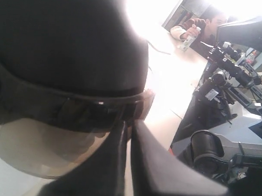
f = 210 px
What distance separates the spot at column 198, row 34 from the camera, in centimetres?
160.9 centimetres

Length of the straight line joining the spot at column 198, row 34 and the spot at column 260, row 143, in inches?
34.8 inches

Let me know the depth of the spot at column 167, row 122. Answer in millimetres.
785 millimetres

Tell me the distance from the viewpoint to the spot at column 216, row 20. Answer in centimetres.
165.8 centimetres

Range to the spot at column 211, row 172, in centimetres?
49.1 centimetres

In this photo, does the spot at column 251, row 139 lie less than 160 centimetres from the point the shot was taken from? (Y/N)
Y

